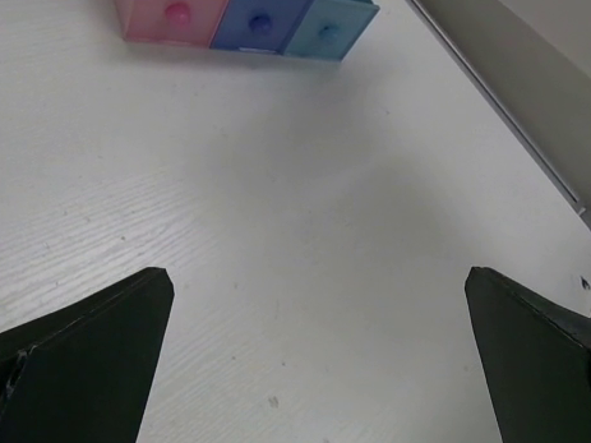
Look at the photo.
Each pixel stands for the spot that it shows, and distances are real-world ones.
From the spot at (x=564, y=23) to the spot at (x=292, y=231) it is 46.4 centimeters.
Seen from the camera, of the spot at (x=199, y=315) and the spot at (x=370, y=110) the further one is the spot at (x=370, y=110).
By my estimate, the spot at (x=564, y=23) is 59.4 centimeters from the camera.
